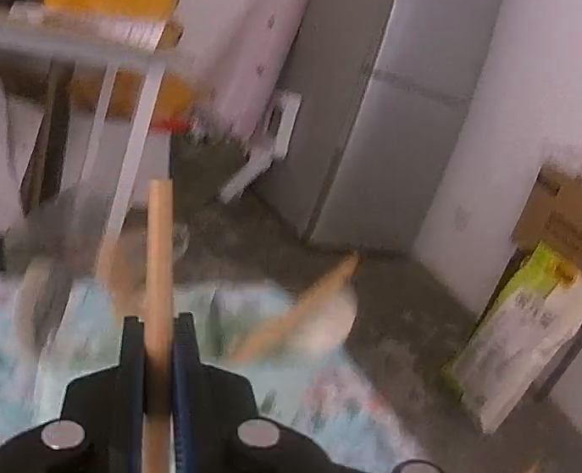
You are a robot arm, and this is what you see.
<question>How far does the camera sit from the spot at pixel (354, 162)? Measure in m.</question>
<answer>The spot at pixel (354, 162) sits about 1.983 m away.</answer>
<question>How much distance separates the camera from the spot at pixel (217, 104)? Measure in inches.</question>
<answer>It's roughly 83.0 in from the lens.</answer>
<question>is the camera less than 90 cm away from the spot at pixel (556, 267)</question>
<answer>no</answer>
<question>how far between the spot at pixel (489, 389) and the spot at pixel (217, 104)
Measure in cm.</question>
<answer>Somewhere around 150.6 cm.</answer>
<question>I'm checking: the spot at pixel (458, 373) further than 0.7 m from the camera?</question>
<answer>yes</answer>
